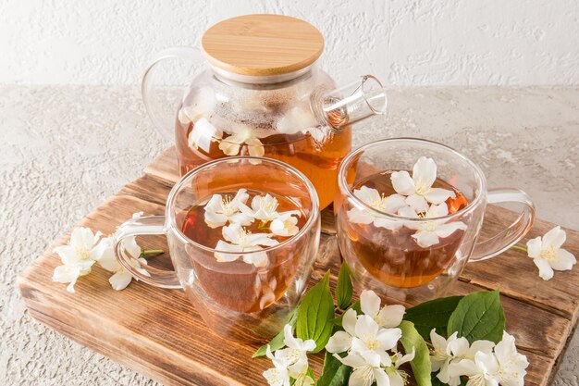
### Give the depth of the glass cup at pixel x=233, y=279 relative to the camera. (Unit: inches) Round it. Reply in plain English.
The camera sees the glass cup at pixel x=233, y=279 at a depth of 28 in.

### Ranking the teapot handle and the green leaf at pixel x=316, y=314 by distance from the camera, which comes out farther? Reply in plain English.
Given the teapot handle and the green leaf at pixel x=316, y=314, the farther one from the lens is the teapot handle.

### What distance separates the wooden teapot lid from the camera (inches)? Round it. Reply in plain English.
The z-distance from the camera to the wooden teapot lid is 31 in.

### Looking at this photo, what's the depth of pixel x=419, y=292 (inches)? Round it. Reply in plain English.
The estimated depth of pixel x=419, y=292 from the camera is 31 in.

### Find the distance between the glass teapot at pixel x=266, y=99 and the camera. (Unit: inches) Round it. Reply in plain English.
In camera coordinates, the glass teapot at pixel x=266, y=99 has a depth of 31 in.

